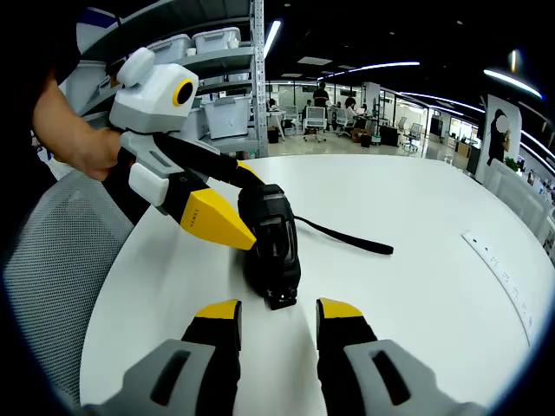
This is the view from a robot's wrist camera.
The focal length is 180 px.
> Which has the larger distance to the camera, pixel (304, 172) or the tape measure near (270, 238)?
Pixel (304, 172).
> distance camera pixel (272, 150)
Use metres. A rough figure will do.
~3.39 metres.
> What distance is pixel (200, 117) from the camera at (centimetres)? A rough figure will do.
~104 centimetres.
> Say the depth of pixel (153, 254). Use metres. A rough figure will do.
~0.20 metres.
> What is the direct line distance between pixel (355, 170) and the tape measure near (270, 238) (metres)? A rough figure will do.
~0.38 metres.
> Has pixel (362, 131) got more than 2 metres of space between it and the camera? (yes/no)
Yes.
